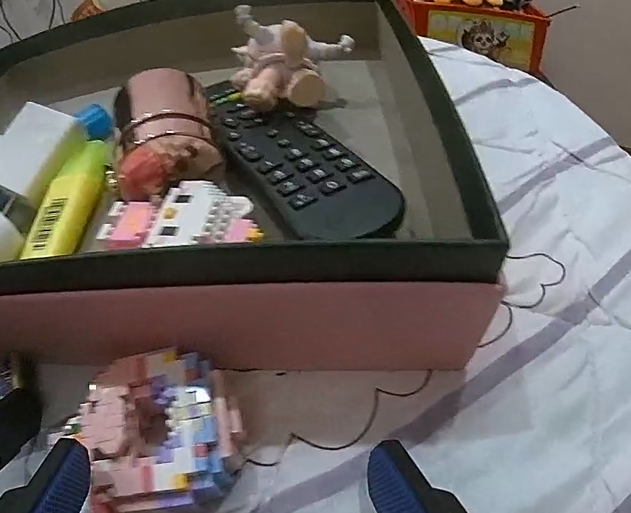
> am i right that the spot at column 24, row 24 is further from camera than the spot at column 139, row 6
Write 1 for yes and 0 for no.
1
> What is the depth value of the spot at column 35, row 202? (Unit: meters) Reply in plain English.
The spot at column 35, row 202 sits about 0.186 m away.
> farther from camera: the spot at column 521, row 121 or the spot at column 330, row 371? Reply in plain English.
The spot at column 521, row 121 is deeper.
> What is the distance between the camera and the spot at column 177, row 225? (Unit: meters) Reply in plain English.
Around 0.147 m.
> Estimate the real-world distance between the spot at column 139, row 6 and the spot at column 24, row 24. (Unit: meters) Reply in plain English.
Best guess: 1.039 m.
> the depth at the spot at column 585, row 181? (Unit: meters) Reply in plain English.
About 0.198 m.
